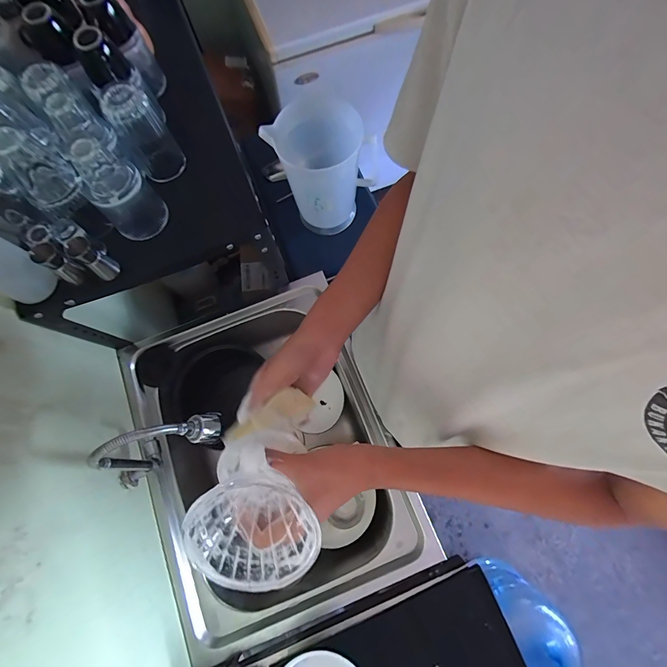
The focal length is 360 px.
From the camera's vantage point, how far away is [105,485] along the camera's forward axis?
0.596 metres

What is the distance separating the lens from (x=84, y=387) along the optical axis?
647mm

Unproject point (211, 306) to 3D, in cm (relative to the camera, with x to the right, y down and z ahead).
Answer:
(-42.3, -9.3, 123.4)

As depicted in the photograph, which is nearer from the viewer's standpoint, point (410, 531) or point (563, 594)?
point (410, 531)

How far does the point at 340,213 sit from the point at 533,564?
1.490 metres

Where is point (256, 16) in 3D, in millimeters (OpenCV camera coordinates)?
(-232, -956, 1076)

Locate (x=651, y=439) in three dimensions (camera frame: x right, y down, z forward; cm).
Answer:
(18.1, 6.0, 20.3)

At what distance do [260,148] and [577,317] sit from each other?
86.4 cm

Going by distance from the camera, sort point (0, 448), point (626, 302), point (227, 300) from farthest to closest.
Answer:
point (227, 300)
point (0, 448)
point (626, 302)

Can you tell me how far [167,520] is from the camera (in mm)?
689

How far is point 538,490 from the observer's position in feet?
1.150

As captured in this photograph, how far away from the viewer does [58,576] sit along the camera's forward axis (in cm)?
45.1

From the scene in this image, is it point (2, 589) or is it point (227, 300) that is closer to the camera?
point (2, 589)

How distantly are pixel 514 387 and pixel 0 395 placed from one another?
2.027ft

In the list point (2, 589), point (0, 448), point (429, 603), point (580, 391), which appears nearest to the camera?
point (580, 391)

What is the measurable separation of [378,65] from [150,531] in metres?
1.289

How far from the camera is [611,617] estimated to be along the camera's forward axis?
1320mm

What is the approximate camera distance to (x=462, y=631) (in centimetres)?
62.6

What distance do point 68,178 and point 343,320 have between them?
0.453 metres

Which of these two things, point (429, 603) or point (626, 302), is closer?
point (626, 302)

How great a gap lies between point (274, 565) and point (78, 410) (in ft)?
1.514

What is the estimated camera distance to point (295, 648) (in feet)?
2.027

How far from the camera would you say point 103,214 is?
578mm
